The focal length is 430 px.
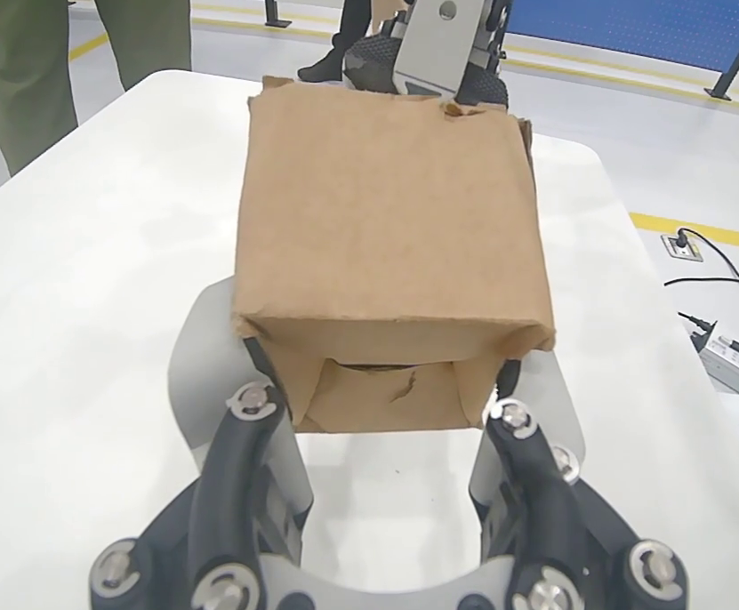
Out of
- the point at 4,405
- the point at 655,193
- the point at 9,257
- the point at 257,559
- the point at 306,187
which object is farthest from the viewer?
the point at 655,193

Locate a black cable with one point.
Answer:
[738,277]

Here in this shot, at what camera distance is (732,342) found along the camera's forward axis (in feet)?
3.414

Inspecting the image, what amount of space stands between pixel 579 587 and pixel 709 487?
0.866 ft

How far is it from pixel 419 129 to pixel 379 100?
14mm

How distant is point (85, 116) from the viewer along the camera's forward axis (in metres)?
1.780

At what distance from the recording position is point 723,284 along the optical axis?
53.34 inches

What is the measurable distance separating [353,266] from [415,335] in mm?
22

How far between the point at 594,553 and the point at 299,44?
2.998 meters

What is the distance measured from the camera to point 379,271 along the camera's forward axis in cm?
9.7

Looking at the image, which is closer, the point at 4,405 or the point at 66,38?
the point at 4,405

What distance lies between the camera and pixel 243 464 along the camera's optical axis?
7.7cm

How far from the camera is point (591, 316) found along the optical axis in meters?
0.334

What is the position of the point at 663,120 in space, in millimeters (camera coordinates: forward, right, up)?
(2255, 1640, 1033)

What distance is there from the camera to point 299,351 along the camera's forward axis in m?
0.109

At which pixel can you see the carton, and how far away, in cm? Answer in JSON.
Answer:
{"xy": [391, 228], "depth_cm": 10.0}

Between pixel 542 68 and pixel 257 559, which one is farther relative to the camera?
pixel 542 68

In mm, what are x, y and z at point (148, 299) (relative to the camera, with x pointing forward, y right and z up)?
(302, -154, 4)

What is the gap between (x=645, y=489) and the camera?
236 millimetres
